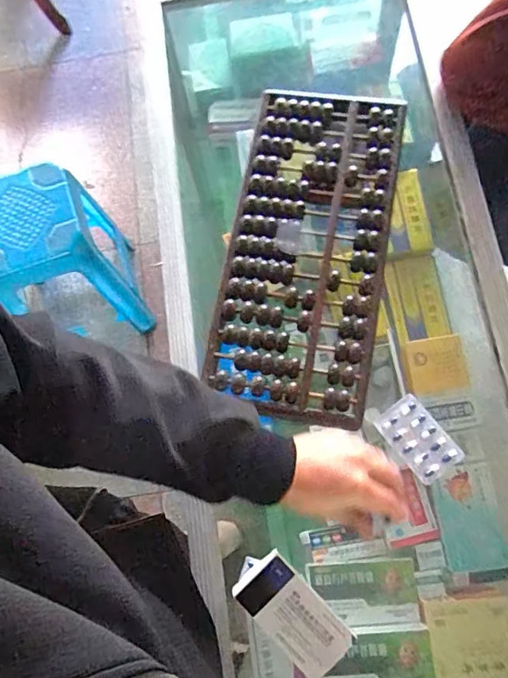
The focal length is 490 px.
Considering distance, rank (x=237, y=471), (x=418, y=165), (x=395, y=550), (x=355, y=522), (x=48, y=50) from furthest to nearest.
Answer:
1. (x=48, y=50)
2. (x=418, y=165)
3. (x=395, y=550)
4. (x=355, y=522)
5. (x=237, y=471)

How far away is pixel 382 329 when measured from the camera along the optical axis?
0.727m

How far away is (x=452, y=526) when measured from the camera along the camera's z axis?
0.640m

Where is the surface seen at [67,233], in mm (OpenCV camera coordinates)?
(-414, -227, 1138)

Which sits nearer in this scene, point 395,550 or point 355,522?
point 355,522

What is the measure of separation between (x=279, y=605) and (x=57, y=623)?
1.016ft

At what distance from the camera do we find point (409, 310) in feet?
2.537

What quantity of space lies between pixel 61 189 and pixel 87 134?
0.667 meters

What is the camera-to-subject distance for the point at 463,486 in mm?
652

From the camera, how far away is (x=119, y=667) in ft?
0.643

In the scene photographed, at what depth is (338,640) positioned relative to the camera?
0.430 meters

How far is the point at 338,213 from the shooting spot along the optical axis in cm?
60.5

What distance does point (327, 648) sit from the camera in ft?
1.407

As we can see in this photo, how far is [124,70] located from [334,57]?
119.1cm

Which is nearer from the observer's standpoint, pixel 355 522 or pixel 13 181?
pixel 355 522

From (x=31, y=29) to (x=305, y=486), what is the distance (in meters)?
2.031

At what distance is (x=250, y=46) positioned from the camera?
3.046 ft

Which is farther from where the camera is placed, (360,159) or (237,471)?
(360,159)

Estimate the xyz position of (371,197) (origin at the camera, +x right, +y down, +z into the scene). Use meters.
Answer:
(0.138, -0.161, 0.602)

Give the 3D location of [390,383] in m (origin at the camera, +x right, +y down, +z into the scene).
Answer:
(0.208, 0.071, 0.744)

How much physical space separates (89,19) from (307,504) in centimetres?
198.8

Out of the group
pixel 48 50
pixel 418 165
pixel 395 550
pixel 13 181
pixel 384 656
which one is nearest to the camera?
pixel 384 656

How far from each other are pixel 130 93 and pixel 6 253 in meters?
0.921
